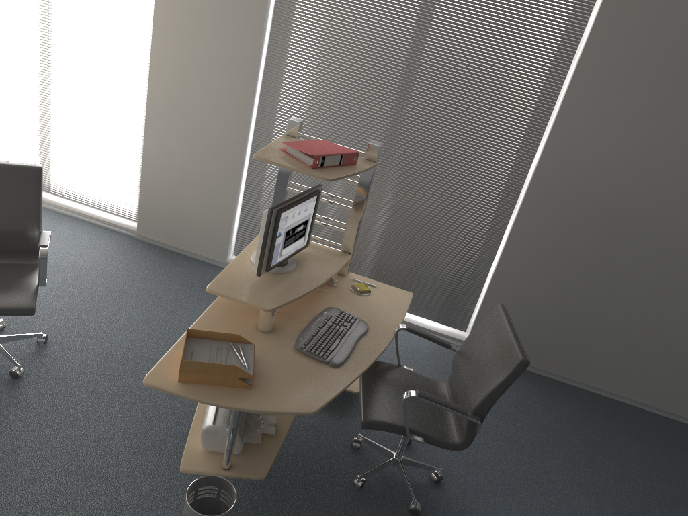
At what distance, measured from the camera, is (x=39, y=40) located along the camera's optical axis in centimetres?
449

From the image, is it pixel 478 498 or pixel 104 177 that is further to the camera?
pixel 104 177

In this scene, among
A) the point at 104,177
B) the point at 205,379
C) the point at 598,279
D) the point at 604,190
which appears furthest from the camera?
the point at 104,177

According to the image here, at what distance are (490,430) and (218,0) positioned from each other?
334cm

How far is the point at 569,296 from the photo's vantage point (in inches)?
167

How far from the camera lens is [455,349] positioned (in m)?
3.23

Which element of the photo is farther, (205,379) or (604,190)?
(604,190)

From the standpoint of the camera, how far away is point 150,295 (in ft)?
13.9

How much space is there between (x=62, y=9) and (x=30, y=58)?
52 cm

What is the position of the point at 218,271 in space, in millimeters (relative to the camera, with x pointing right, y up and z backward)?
(-1001, -109, -4734)

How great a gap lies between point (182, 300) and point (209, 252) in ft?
2.09

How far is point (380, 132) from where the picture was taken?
415 cm

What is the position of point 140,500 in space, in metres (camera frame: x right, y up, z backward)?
(-0.96, -1.14, -2.79)

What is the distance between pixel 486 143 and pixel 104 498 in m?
3.06

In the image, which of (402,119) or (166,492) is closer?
(166,492)

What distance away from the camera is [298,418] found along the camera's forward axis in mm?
3510

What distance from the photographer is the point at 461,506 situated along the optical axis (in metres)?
3.20

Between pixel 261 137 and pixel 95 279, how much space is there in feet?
5.16

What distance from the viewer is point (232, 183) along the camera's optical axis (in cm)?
451

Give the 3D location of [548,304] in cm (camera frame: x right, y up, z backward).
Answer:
(147, -34, -429)

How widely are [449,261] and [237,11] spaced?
90.0 inches

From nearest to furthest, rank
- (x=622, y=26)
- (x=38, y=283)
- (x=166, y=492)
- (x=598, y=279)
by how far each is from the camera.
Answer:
(x=166, y=492) < (x=38, y=283) < (x=622, y=26) < (x=598, y=279)

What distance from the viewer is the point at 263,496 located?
297 centimetres
